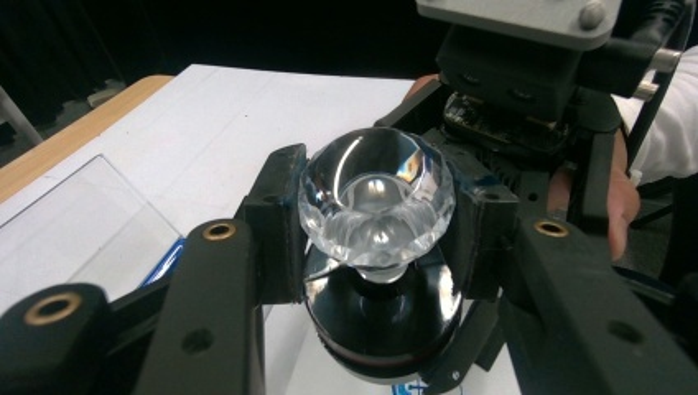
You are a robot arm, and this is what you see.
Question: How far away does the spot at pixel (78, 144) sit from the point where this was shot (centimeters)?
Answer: About 44.0 centimeters

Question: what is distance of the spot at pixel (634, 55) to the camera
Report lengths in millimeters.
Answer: About 98 millimeters

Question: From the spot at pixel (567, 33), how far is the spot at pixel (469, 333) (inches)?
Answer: About 3.6 inches

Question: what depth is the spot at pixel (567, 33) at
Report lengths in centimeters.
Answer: About 8.8 centimeters

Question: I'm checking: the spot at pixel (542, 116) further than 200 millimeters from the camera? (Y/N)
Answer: N

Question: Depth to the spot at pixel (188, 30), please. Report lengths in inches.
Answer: About 41.3 inches

